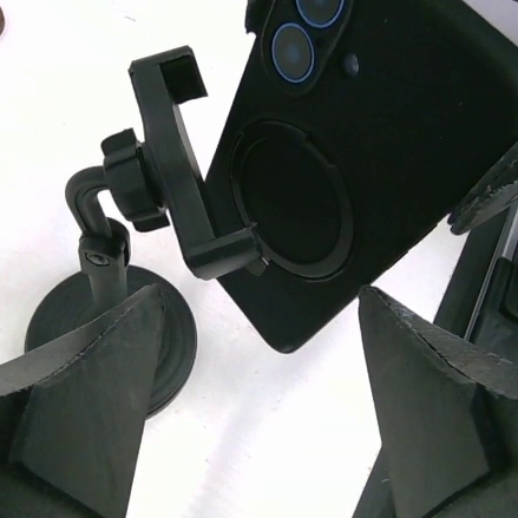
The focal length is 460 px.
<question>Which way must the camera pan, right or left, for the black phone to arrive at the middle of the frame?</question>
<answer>right</answer>
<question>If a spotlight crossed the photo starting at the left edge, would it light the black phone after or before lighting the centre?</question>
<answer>after</answer>
